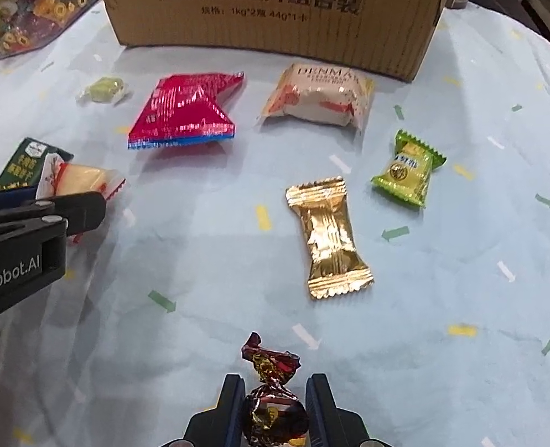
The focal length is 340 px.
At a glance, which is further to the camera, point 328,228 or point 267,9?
point 267,9

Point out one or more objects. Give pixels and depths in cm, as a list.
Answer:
- dark red foil candy [273, 421]: 9.6 cm
- counter [491, 299]: 14.9 cm

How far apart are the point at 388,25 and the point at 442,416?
0.22 meters

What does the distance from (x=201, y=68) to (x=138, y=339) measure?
0.611 ft

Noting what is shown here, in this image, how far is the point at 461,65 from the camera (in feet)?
0.78

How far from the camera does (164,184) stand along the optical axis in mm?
180

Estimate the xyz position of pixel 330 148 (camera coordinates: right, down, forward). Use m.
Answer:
(0.031, -0.043, 0.189)

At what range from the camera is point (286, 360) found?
11.0 centimetres

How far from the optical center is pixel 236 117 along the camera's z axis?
20.1cm

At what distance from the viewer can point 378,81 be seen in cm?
21.9

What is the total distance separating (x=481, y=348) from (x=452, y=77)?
0.20m

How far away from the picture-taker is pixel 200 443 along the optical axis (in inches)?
2.71

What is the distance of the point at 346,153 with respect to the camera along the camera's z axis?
0.19 metres

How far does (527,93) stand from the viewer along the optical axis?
22.9 cm

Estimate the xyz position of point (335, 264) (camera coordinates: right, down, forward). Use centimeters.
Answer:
(2.7, 1.8, 15.1)

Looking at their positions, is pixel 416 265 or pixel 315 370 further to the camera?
pixel 416 265

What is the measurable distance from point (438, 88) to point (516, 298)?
156mm
